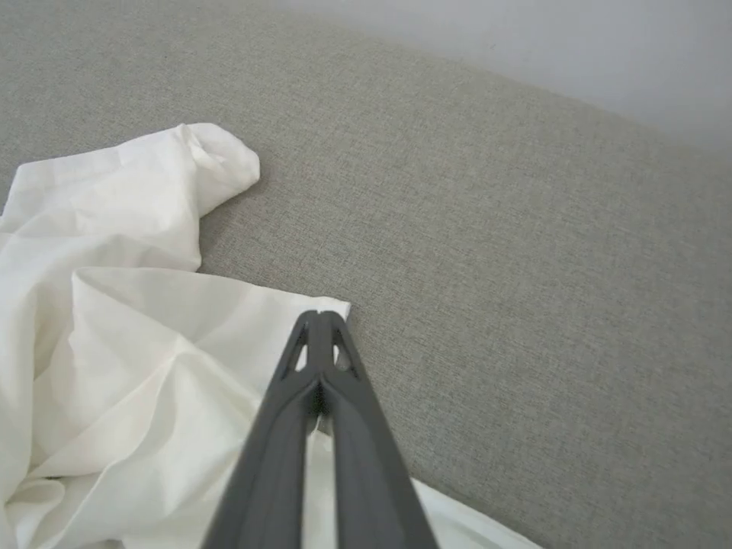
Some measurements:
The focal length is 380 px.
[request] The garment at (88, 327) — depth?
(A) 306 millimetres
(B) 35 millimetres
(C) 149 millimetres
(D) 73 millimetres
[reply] C
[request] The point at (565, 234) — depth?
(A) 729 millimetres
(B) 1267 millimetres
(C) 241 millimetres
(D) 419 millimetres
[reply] C
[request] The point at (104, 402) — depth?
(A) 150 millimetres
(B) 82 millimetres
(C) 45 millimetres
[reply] A
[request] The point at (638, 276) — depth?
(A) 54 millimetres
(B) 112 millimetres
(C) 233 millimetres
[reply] C
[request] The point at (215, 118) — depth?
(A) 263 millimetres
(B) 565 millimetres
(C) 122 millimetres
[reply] A
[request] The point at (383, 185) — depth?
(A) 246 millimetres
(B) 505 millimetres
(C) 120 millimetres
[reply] A
